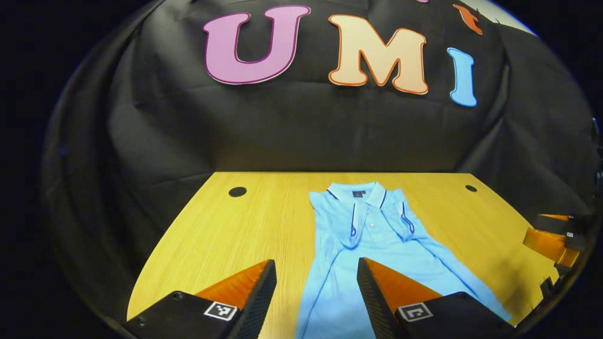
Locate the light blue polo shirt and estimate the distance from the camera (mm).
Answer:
(350, 264), 287 mm

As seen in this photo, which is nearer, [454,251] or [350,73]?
[454,251]

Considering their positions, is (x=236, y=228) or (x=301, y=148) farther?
(x=301, y=148)

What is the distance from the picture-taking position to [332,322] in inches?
7.29

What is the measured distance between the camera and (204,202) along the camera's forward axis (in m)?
0.468

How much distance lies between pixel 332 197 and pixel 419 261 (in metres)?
0.277

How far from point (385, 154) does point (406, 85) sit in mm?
270

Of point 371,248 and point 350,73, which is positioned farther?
point 350,73

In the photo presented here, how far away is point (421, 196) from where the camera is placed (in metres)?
0.478

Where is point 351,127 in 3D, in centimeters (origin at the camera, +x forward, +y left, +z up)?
(54.0, -14.7, 14.5)

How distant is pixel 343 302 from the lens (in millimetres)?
217

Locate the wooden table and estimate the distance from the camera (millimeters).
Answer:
[225,234], 364 millimeters

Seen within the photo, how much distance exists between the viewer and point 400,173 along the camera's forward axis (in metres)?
0.612

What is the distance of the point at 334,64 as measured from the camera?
0.435 m

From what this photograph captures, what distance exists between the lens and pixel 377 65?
0.427m

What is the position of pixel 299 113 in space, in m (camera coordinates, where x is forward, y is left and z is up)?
(0.521, 0.008, 0.182)

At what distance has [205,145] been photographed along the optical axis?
1.889ft

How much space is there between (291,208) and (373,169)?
1.120 ft

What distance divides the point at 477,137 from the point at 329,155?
0.642 m
